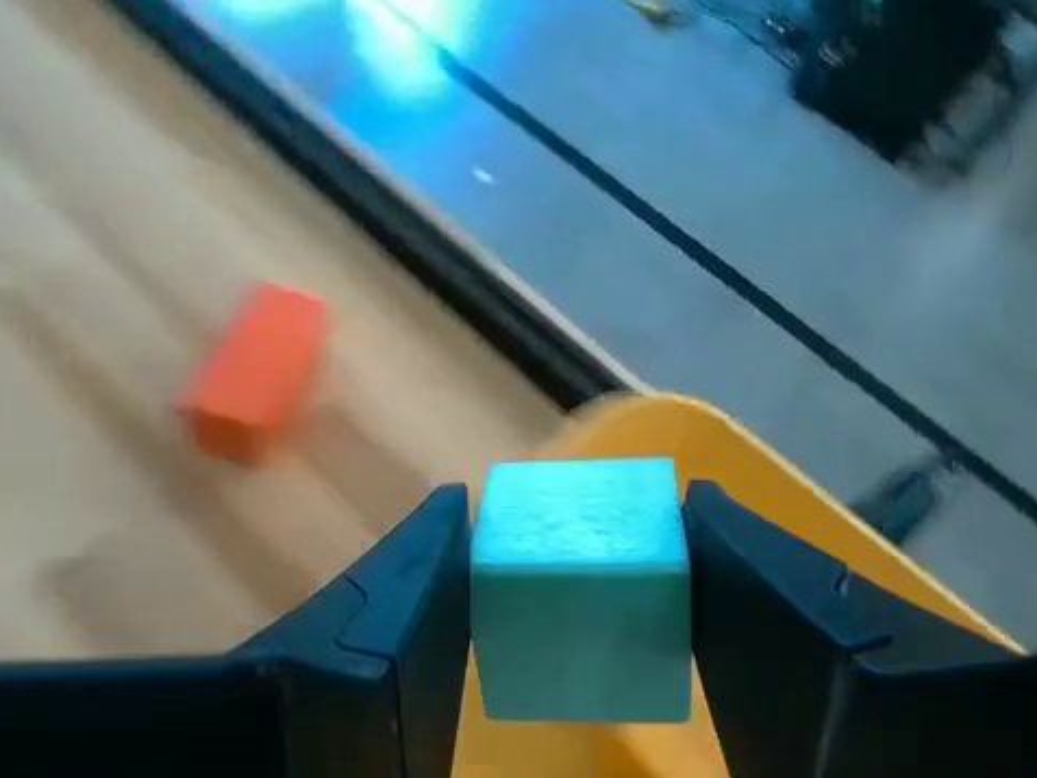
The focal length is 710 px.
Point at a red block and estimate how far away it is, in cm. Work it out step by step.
Location: (246, 390)
Endpoints: (205, 451), (311, 297)
Apparent span = sqrt((311 - 205)^2 + (451 - 297)^2) = 187 px
Physical span ≈ 6.7 cm
Distance = focal length * physical span / apparent span = 710 * 6.7 / 187 = 25.4 cm
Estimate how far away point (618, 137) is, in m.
2.050
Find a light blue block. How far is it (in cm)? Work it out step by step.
Location: (579, 546)
Endpoints: (581, 461), (581, 720)
Apparent span = 720 - 461 = 259 px
Physical span ≈ 3.7 cm
Distance = focal length * physical span / apparent span = 710 * 3.7 / 259 = 10.1 cm
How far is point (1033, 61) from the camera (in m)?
2.180
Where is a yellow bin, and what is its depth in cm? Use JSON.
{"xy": [661, 424], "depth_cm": 21.3}
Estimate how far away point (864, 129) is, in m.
2.371
